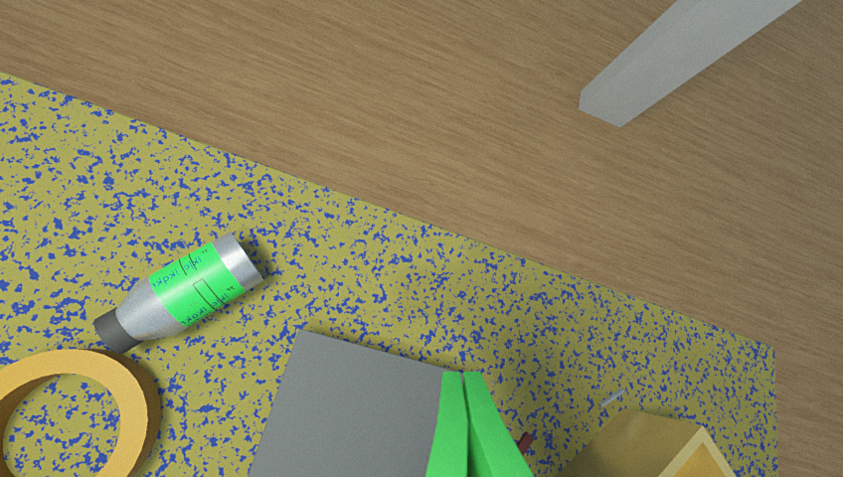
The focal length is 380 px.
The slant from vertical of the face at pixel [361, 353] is 90°.
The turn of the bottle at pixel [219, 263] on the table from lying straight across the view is 37°.
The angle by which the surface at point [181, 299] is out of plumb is 67°.
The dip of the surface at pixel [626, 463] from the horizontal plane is 90°.
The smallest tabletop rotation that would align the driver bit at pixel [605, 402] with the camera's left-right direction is 26°.
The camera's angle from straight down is 21°.
